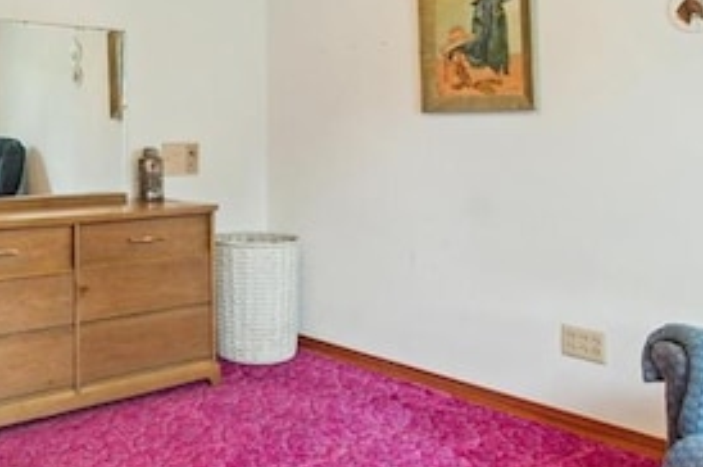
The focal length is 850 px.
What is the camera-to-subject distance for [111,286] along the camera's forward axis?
316cm

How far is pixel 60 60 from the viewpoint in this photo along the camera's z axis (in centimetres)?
348

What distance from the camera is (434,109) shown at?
3.60 meters

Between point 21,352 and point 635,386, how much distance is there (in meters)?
2.11

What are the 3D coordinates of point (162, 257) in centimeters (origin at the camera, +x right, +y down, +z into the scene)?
(-76, 10, 334)

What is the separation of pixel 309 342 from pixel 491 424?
120cm

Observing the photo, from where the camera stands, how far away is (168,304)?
336 cm

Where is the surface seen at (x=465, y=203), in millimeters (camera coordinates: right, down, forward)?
(429, -117, 3548)

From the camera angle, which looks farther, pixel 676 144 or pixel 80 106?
pixel 80 106

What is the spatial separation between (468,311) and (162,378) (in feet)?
4.10

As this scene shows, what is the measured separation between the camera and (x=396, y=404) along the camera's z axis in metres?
3.44

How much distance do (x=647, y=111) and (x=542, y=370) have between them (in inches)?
39.2

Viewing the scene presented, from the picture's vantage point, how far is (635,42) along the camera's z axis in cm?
306

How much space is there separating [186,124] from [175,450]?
1.73 metres

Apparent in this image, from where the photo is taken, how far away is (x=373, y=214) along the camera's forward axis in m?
3.88

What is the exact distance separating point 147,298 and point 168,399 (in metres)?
0.41

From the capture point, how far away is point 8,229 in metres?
2.83

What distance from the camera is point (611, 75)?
10.2 ft

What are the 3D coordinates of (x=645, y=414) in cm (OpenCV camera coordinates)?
(95, 60, 309)

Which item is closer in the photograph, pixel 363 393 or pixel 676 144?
pixel 676 144
